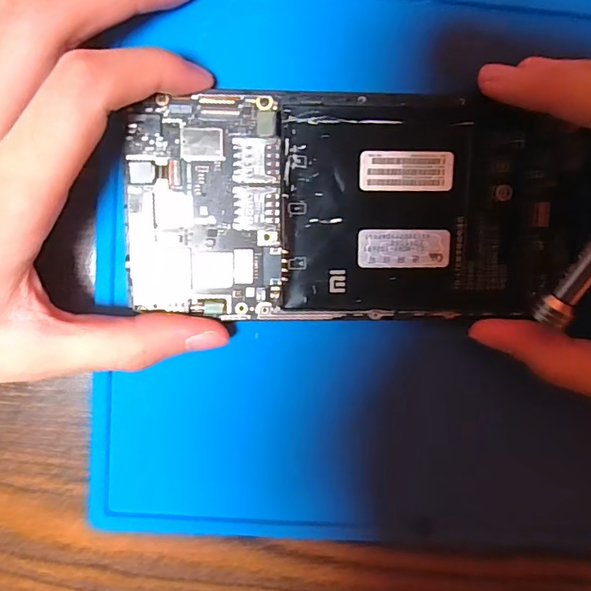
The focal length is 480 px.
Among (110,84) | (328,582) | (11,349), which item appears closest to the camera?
(110,84)

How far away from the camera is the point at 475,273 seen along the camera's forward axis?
0.528 ft

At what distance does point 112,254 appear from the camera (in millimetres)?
160

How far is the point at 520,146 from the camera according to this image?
0.15 m

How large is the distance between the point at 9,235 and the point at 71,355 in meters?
0.04

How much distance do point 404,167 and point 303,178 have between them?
0.03 metres

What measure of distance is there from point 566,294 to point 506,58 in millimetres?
77

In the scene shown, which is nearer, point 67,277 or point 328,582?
point 67,277

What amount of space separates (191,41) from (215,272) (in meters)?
0.07

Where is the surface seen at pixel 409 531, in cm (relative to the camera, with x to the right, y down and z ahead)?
(4.3, 8.8, 18.7)

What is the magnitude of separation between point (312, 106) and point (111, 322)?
9.1 centimetres

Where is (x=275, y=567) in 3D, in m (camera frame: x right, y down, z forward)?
(-0.007, 0.102, 0.187)

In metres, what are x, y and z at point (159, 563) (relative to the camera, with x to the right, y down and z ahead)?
(-0.050, 0.098, 0.185)

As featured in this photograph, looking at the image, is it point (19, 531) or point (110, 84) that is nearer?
point (110, 84)

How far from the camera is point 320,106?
0.484 ft

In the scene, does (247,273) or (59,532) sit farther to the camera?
(59,532)

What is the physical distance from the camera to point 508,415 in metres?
0.18

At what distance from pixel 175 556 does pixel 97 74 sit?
0.541 feet

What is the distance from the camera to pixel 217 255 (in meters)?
0.15

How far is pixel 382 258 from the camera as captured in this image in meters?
0.16

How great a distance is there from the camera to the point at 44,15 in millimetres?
114

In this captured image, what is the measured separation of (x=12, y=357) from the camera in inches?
5.55

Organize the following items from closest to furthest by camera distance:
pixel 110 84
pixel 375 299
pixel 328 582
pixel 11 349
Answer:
pixel 110 84
pixel 11 349
pixel 375 299
pixel 328 582
